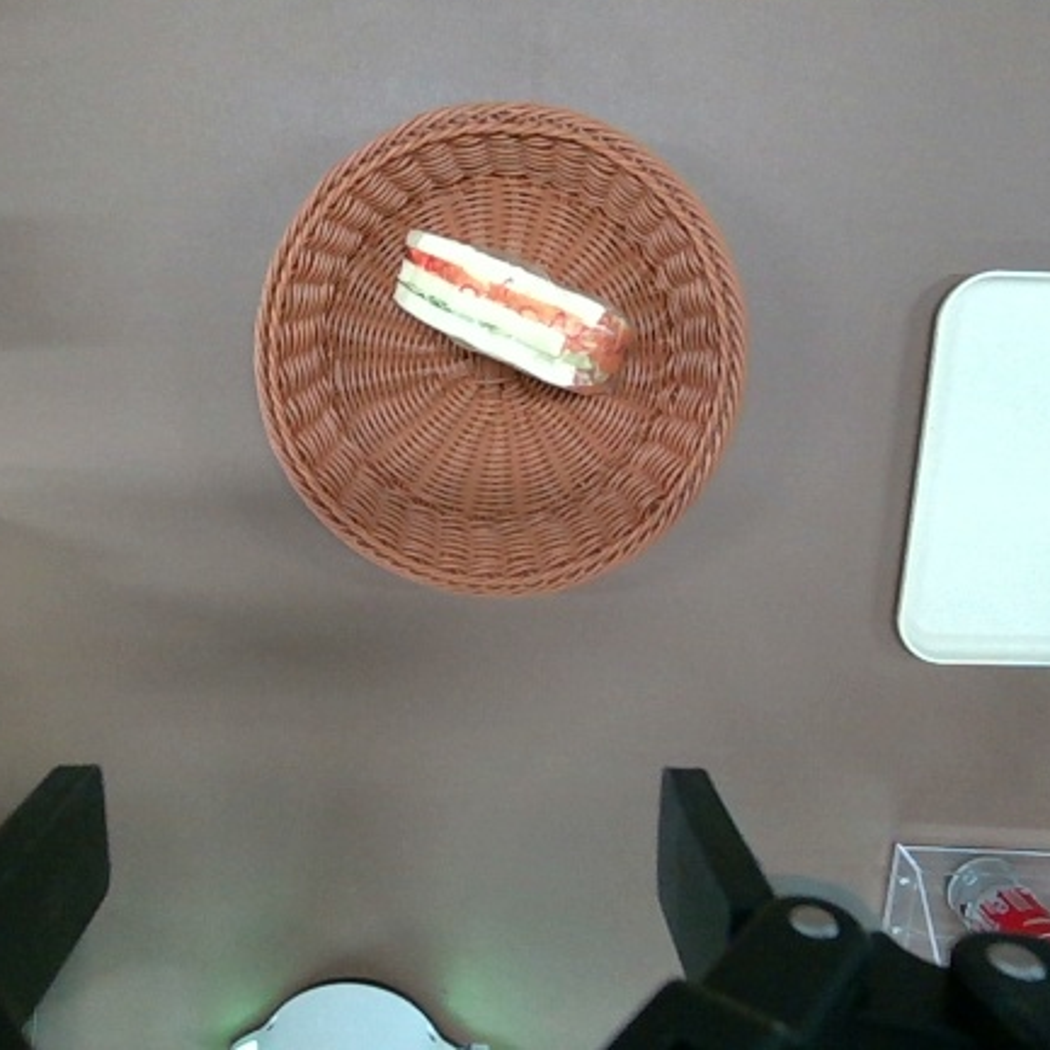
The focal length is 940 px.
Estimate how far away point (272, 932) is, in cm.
71.4
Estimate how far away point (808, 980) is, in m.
0.094
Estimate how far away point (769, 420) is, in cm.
62.0
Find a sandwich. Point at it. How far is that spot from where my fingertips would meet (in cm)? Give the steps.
Where the fingertips would meet: pixel (390, 782), depth ≈ 16.3 cm
Sandwich: pixel (500, 311), depth ≈ 51.4 cm
Forward = object depth - fingertip depth = 51.4 - 16.3 = 35.1 cm
Right of the fingertips ≈ 3.4 cm
Down from the fingertips ≈ -14.5 cm
Distance = √(forward² + right² + down²) = √(35.1² + 3.4² + (-14.5)²) = 38.1 cm
